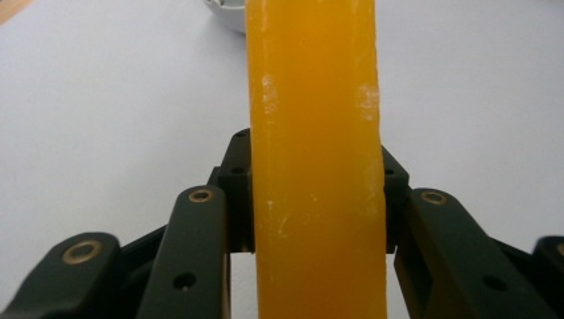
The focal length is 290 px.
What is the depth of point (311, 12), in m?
0.075
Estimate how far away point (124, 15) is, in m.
0.285
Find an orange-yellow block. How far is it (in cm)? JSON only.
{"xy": [318, 168], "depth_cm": 7.5}
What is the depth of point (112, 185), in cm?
22.5
